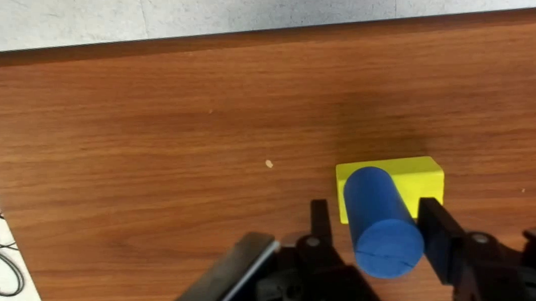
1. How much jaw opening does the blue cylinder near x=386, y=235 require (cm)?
I'd put it at 2.6 cm.
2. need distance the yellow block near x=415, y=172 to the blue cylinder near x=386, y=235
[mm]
67 mm
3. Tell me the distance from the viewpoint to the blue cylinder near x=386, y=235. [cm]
Estimated at 14.8 cm.
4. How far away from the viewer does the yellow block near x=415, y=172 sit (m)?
About 0.203 m from the camera.
